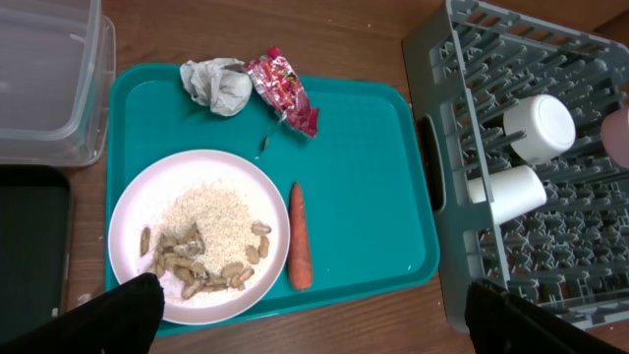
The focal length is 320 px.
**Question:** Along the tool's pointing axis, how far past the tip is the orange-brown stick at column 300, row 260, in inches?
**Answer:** 8.7 in in the pointing direction.

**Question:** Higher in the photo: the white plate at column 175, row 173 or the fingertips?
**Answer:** In the photo, the white plate at column 175, row 173 appears higher than the fingertips.

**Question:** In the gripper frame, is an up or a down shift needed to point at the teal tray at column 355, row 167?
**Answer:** For pointing at the teal tray at column 355, row 167, the required vertical shift in the gripper frame is down.

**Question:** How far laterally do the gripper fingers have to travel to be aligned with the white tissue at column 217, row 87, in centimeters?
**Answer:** Should be 11.0 cm to the left.

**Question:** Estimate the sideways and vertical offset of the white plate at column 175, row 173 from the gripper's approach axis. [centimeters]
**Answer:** The alignment correction needed for the white plate at column 175, row 173 in the end effector's frame is 15.7 cm to the left and 8.0 cm down.

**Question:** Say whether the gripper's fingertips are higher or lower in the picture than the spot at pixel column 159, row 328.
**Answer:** The gripper's fingertips are higher in the picture.

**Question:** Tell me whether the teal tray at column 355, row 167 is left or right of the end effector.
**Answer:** That's right.

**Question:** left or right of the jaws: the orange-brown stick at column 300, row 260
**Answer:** Left, no doubt.

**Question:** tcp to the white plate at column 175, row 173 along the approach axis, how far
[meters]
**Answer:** Approx. 0.251 m.

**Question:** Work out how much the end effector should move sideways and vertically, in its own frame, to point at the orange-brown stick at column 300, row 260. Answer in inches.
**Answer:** Go 0.7 in to the left and 7.0 in down.

